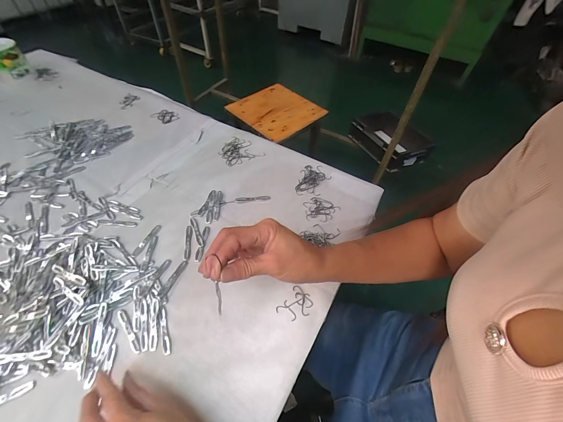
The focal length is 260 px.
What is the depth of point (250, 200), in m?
0.52
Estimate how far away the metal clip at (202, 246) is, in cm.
45.4
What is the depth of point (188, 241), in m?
0.45
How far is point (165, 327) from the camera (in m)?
0.37
